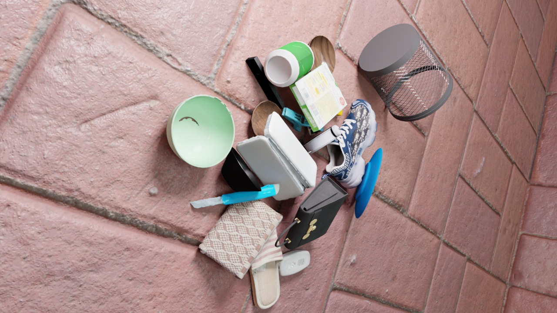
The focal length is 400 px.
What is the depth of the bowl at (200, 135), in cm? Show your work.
Opposite edges: (201, 94), (201, 168)
Physical size parallel to the image plane ≈ 15.4 cm
Apparent size = 168 - 94 = 74 px
Depth = focal length × physical size / apparent size = 400 × 15.4 / 74 = 83.2 cm
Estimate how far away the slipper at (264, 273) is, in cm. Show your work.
Opposite edges: (274, 229), (268, 308)
Physical size parallel to the image plane ≈ 20.1 cm
Apparent size = √((274 - 268)² + (308 - 229)²) = 79 px
Depth = focal length × physical size / apparent size = 400 × 20.1 / 79 = 101.8 cm
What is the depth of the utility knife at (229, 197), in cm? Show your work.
Opposite edges: (193, 206), (279, 188)
Physical size parallel to the image plane ≈ 20.4 cm
Apparent size = √((279 - 193)² + (206 - 188)²) = 88 px
Depth = focal length × physical size / apparent size = 400 × 20.4 / 88 = 92.7 cm
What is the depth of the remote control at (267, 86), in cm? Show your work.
Opposite edges: (250, 57), (280, 108)
Physical size parallel to the image plane ≈ 14.8 cm
Apparent size = √((280 - 250)² + (108 - 57)²) = 59 px
Depth = focal length × physical size / apparent size = 400 × 14.8 / 59 = 100.3 cm
